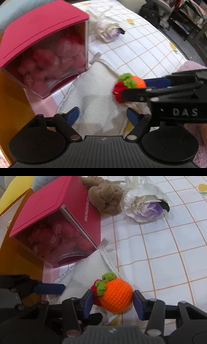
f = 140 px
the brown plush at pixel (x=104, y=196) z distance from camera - 22.1 cm
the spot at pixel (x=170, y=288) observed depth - 16.0 cm
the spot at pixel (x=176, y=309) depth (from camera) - 8.1 cm
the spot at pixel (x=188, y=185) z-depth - 22.1 cm
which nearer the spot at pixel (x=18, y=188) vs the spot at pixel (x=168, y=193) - the spot at pixel (x=168, y=193)
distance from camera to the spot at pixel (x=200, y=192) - 20.3 cm
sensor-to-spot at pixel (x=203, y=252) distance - 15.8 cm
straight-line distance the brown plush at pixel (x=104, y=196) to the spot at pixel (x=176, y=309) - 20.7 cm
